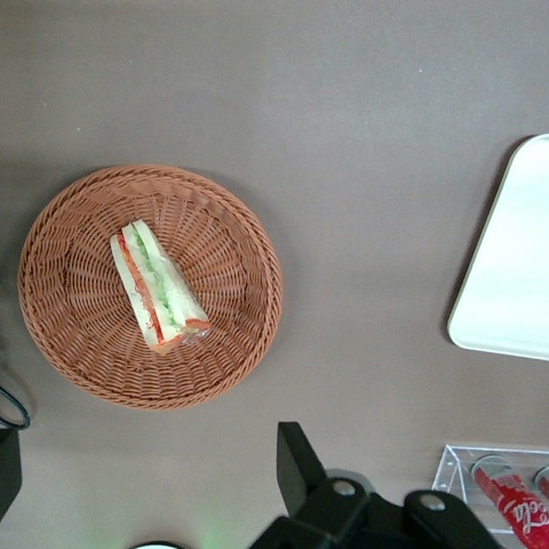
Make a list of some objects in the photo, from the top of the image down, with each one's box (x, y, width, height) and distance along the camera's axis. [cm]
brown wicker basket: [18, 166, 265, 243], 54.5 cm
wrapped sandwich: [110, 220, 100, 135], 43.4 cm

